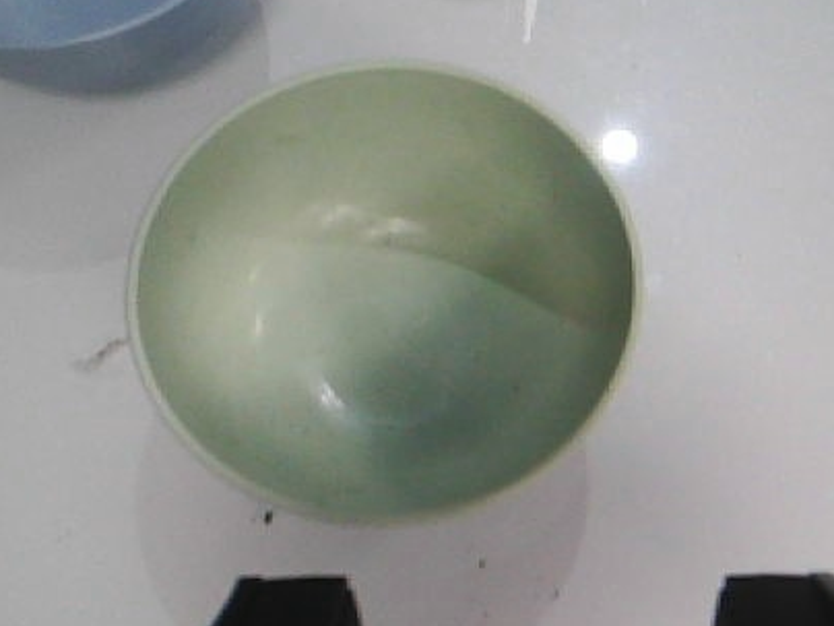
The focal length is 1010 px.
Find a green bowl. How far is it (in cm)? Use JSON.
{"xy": [380, 304], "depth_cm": 30.8}
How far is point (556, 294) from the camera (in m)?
0.294
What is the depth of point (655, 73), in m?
0.355
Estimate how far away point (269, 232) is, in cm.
29.2
